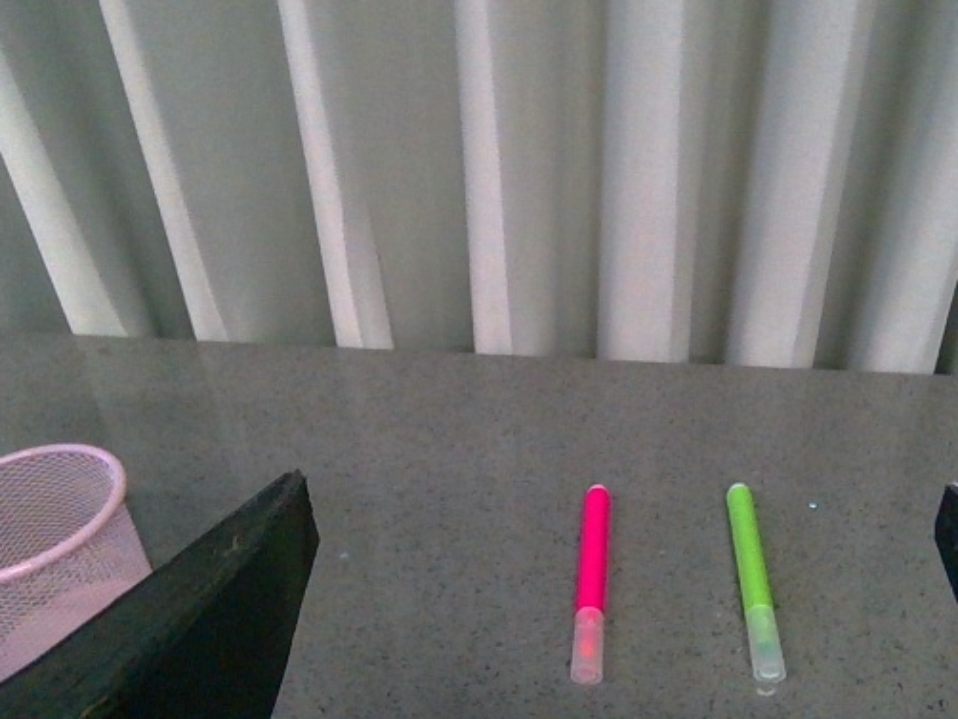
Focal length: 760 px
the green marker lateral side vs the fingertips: right
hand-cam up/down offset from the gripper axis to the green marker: 26.2 cm down
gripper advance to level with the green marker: 22.0 cm
